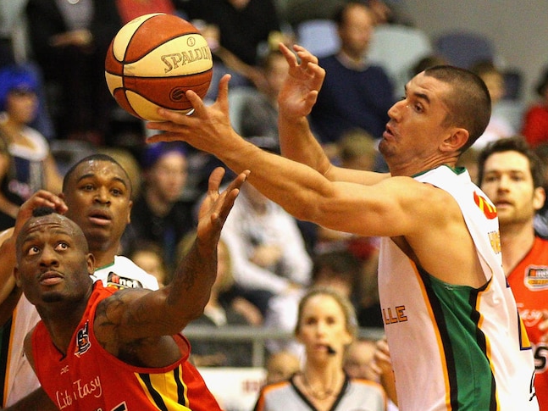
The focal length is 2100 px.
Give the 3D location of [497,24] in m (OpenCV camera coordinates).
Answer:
(3.14, -2.53, 29.53)

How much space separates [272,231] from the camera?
18.9 meters

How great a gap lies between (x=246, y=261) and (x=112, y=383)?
33.5ft

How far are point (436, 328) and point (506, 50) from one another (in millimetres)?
21643

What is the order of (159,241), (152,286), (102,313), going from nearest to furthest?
(102,313) → (152,286) → (159,241)

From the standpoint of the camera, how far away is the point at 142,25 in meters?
8.65

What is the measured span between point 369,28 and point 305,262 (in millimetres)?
4471

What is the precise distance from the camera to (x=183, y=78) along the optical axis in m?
8.35

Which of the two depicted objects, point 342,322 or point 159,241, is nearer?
point 342,322

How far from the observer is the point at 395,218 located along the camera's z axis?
790 centimetres

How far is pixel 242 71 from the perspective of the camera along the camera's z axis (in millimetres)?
22435

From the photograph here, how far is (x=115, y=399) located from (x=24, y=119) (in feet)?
33.8

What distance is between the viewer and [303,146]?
31.2ft

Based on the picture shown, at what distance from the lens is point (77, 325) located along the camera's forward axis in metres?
8.56

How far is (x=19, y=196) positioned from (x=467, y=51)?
39.6ft

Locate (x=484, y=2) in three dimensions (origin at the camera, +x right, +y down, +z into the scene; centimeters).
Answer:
(297, -285, 2966)

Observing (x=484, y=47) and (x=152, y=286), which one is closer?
(x=152, y=286)

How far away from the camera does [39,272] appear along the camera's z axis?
27.4 feet

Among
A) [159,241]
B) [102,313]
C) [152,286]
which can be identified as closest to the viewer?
[102,313]

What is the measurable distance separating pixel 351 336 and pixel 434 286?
5534 mm

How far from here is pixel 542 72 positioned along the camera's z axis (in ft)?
95.1

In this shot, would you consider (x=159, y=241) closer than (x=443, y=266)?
No

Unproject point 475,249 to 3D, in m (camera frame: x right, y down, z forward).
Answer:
(0.80, 0.17, 8.30)
